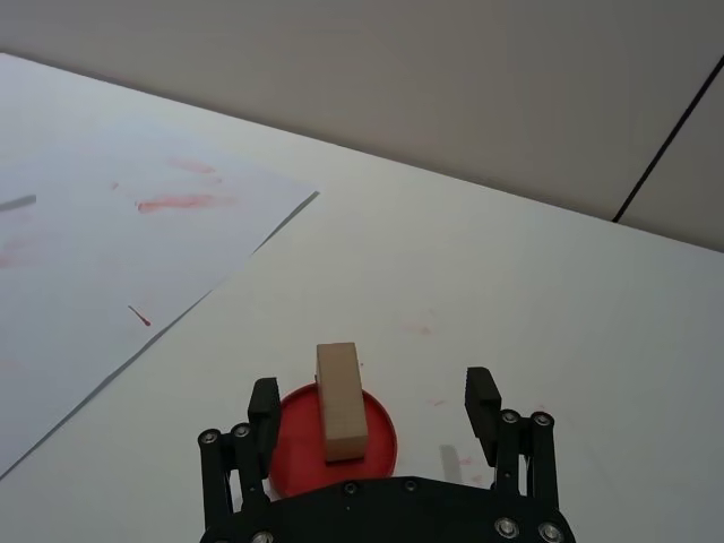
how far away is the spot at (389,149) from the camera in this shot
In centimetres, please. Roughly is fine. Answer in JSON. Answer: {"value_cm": 43}
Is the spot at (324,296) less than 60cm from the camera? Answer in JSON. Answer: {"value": true}
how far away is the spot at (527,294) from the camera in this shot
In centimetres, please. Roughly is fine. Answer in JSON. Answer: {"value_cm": 33}
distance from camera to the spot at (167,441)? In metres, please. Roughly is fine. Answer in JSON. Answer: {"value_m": 0.22}
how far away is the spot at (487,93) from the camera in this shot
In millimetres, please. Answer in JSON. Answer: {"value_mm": 363}
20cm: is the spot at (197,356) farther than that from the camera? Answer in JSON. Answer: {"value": true}
